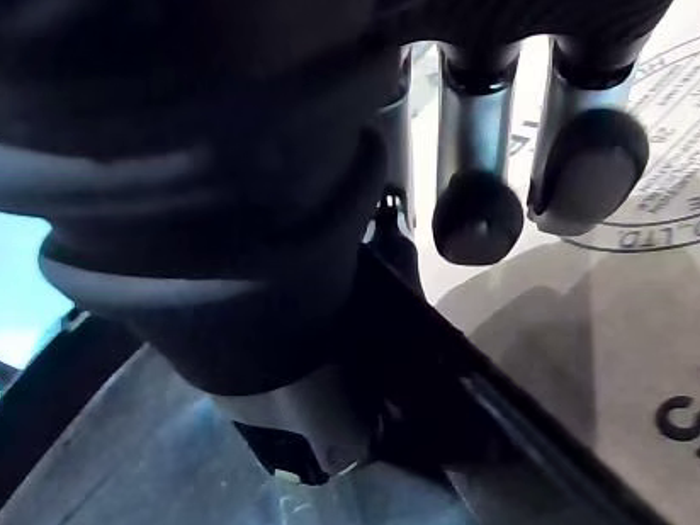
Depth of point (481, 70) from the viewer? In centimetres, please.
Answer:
about 10.6 cm
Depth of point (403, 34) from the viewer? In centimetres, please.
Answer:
about 6.7 cm
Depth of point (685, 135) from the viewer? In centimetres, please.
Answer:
about 13.6 cm
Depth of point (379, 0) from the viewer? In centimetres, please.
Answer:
about 5.6 cm
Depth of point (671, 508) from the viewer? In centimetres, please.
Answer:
about 8.9 cm
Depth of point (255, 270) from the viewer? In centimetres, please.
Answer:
about 6.7 cm
